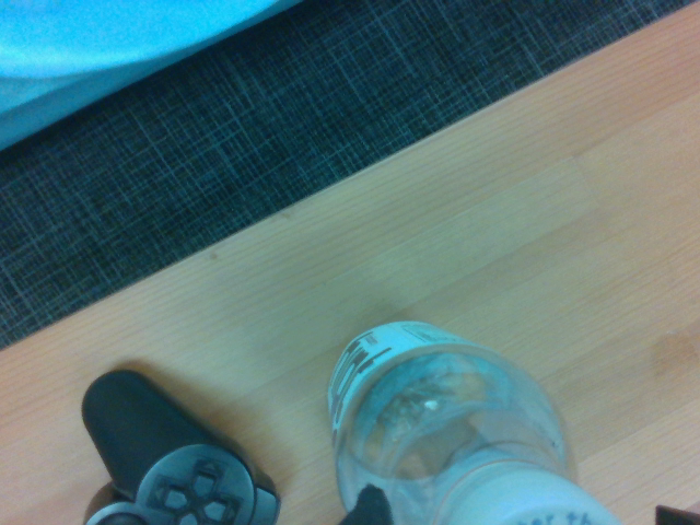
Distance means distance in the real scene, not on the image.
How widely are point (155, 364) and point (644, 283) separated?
0.769ft

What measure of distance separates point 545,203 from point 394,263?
0.08 m

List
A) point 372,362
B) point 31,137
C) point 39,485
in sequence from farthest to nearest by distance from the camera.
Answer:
point 31,137 > point 39,485 > point 372,362

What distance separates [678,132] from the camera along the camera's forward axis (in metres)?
0.33

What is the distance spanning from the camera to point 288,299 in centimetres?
31.0

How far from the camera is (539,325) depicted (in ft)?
1.05

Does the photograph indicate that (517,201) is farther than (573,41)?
No

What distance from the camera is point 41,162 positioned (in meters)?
0.79

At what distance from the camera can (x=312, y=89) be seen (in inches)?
32.25

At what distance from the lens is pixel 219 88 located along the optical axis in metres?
0.81

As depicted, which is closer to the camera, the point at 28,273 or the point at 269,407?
the point at 269,407

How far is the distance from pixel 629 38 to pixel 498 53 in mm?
542

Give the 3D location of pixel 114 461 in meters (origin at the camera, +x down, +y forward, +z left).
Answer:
(0.083, 0.270, 0.096)

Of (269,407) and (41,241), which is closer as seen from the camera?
(269,407)

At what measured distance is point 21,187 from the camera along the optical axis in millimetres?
782

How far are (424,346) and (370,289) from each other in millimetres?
84

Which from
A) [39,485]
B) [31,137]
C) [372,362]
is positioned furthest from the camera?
[31,137]

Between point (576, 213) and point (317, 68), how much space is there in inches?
22.12

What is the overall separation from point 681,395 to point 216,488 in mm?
222

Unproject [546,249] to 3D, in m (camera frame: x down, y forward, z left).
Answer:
(-0.003, 0.320, -0.094)

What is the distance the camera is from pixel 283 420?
30.9 centimetres

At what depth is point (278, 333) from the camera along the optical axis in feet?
1.01

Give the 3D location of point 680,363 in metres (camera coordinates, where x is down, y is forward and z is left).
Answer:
(0.052, 0.323, -0.159)
